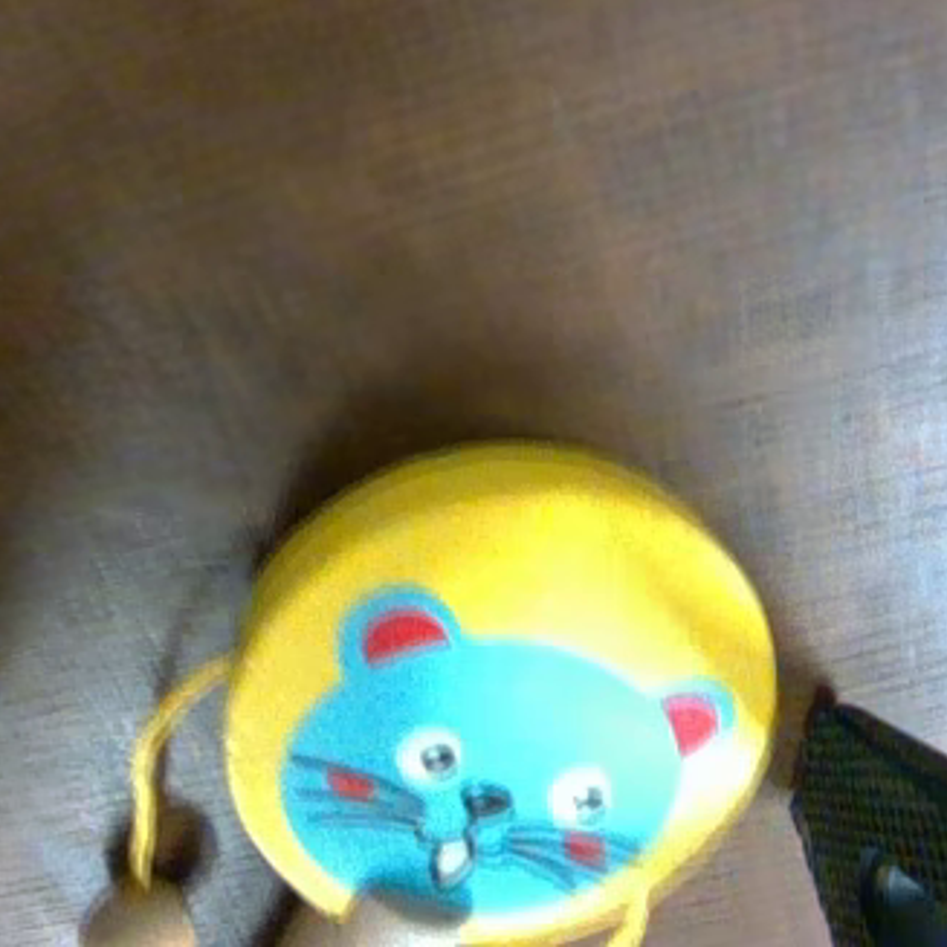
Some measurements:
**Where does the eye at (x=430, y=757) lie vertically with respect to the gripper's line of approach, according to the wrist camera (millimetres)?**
up: 10 millimetres

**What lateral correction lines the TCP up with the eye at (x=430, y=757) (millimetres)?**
right: 6 millimetres

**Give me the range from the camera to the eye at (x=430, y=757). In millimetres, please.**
82 millimetres

